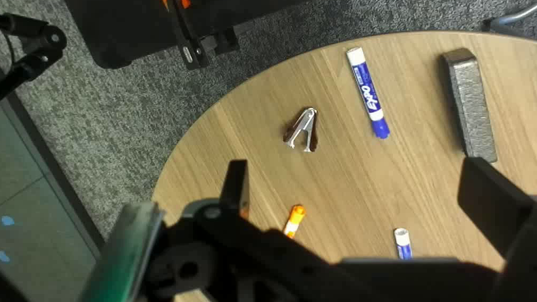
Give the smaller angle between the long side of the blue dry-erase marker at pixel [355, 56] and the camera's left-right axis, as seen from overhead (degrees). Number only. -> 66
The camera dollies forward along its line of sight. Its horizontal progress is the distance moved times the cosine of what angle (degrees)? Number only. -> 59
